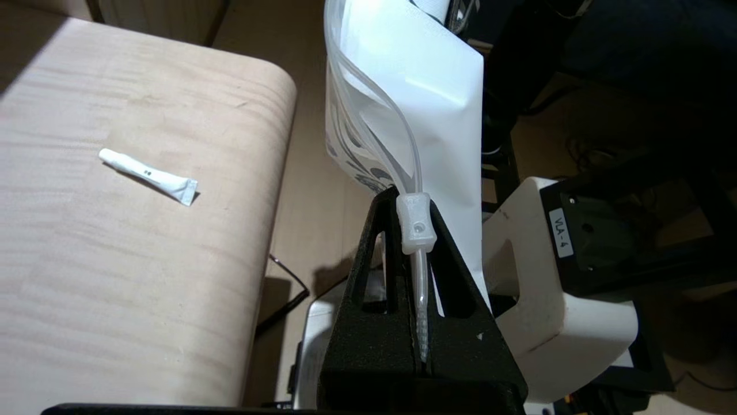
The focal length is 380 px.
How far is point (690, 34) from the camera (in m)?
1.196
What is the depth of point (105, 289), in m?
0.233
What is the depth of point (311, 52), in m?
1.556
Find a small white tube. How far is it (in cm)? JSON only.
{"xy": [177, 186], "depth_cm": 27.1}
